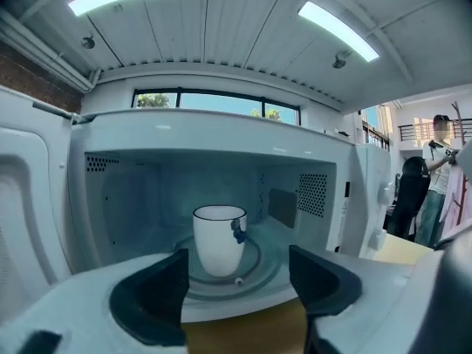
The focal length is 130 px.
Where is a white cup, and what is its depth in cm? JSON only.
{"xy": [220, 240], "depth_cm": 15.8}
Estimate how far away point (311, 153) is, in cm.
13.5
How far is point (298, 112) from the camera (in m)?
2.516
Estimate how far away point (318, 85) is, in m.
2.028
